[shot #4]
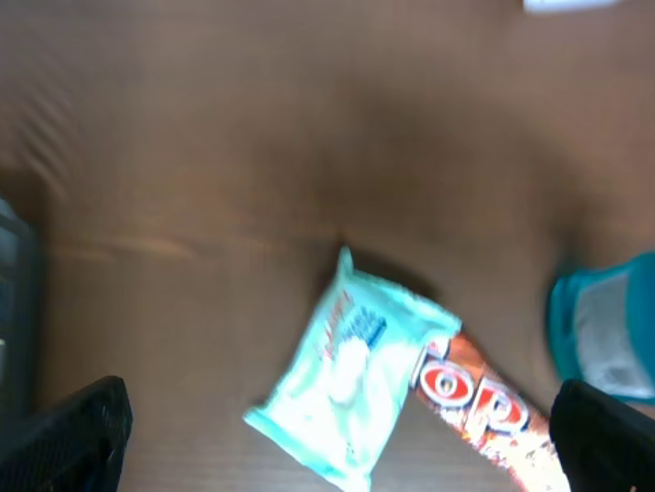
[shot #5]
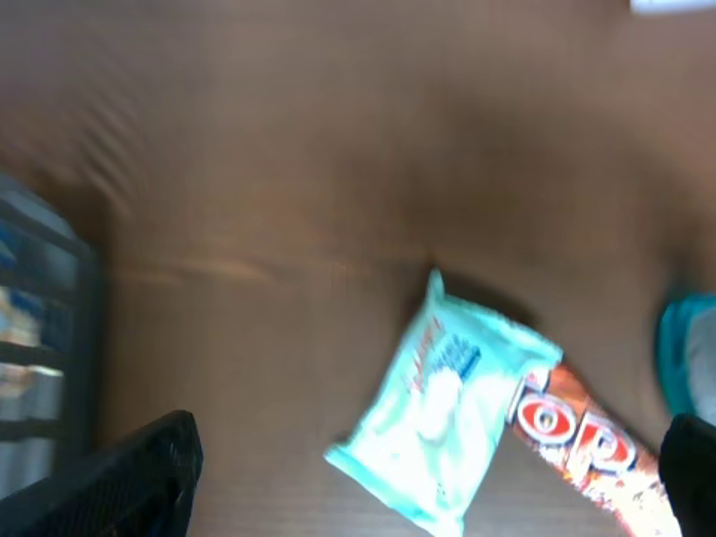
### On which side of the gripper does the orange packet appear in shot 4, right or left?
Right

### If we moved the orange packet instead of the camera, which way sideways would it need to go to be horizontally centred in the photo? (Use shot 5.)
Left

